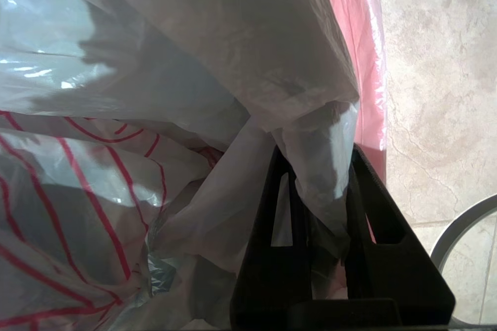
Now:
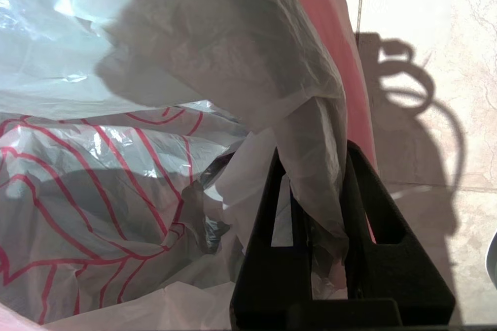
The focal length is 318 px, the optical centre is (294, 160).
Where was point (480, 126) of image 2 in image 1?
[394, 171]
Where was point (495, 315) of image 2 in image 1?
out of view
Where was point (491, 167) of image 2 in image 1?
[410, 204]
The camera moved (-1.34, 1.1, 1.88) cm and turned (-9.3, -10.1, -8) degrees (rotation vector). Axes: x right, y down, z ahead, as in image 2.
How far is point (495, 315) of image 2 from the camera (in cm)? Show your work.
Match in image 1: out of view, so can't triangulate
Depth by eye ≈ 48.8 cm
